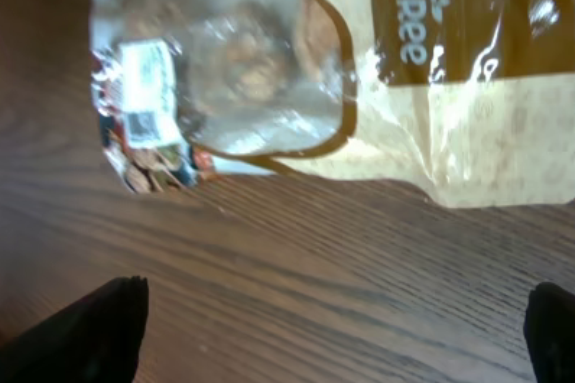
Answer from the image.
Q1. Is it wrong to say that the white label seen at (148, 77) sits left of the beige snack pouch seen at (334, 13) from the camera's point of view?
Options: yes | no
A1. no

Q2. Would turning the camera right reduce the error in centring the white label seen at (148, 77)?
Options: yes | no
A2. no

